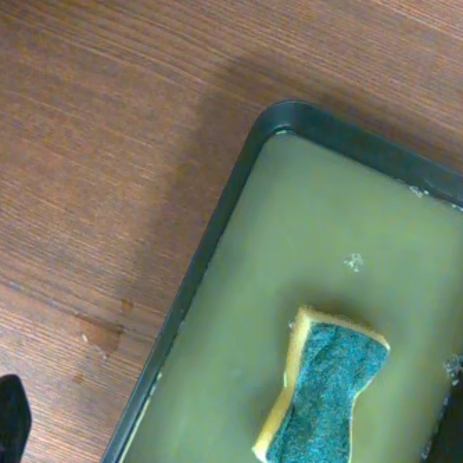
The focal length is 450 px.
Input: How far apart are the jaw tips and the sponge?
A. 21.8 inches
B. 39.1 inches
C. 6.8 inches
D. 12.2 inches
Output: C
